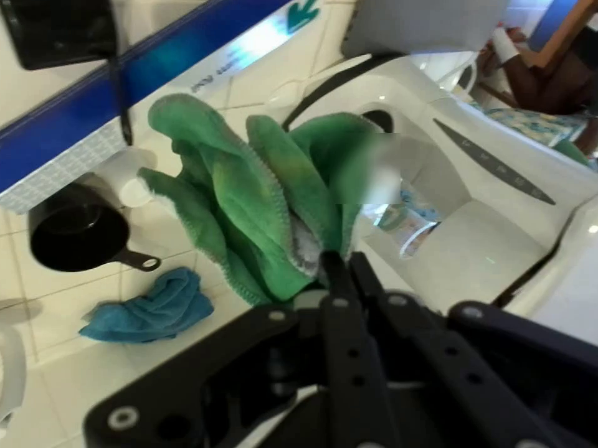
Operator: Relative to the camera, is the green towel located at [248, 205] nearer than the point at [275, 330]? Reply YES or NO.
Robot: NO
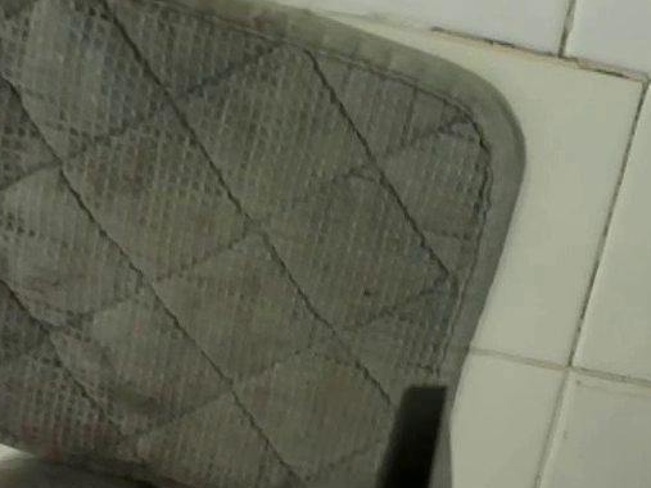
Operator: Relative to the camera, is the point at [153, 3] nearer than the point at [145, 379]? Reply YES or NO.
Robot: YES
